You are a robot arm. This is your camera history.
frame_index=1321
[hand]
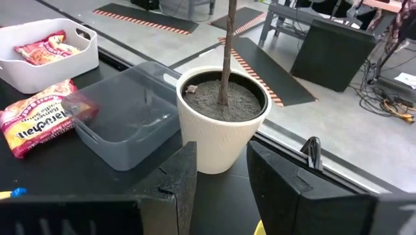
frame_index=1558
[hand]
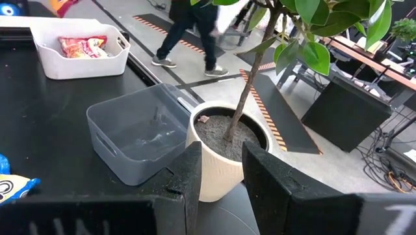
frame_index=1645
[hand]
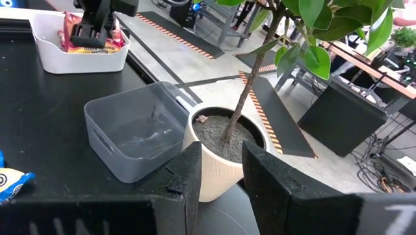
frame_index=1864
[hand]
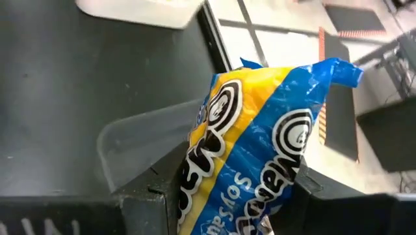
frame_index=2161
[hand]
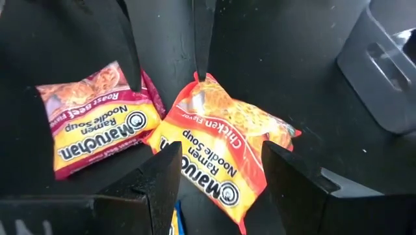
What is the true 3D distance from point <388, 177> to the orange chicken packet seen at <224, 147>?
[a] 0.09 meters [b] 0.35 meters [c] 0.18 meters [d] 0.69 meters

[c]

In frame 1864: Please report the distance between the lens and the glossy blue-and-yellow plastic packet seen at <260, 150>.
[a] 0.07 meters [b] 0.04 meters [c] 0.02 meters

[a]

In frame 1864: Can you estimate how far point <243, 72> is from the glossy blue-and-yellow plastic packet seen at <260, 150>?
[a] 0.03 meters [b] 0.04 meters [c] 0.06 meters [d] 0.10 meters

[a]

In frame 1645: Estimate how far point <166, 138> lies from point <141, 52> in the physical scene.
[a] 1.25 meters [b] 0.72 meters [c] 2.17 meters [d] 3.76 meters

[c]

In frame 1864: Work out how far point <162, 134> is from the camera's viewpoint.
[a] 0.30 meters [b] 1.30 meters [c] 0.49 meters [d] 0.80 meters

[a]

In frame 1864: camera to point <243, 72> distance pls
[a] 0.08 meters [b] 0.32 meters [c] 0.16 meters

[a]

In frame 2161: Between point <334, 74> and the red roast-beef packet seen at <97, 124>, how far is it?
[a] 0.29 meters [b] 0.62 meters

[a]

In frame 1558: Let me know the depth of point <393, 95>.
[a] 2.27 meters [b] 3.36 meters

[a]

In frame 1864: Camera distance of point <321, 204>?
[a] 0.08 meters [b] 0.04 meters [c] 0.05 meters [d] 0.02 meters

[c]

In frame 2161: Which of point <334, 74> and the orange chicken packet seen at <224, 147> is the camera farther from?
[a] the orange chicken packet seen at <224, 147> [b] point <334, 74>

[b]

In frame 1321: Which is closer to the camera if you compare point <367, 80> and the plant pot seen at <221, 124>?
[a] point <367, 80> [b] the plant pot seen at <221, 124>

[b]

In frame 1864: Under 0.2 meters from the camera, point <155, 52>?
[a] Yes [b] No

[b]

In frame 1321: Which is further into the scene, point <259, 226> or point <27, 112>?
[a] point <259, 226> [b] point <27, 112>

[b]

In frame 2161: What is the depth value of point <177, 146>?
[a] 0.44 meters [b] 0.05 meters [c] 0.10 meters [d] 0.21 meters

[c]

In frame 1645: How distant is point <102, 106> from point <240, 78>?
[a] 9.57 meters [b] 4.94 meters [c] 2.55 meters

[c]

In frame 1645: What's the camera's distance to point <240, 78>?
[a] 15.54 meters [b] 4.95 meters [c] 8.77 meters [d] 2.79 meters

[d]

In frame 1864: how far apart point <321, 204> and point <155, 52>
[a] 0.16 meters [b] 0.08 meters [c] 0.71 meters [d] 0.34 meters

[d]

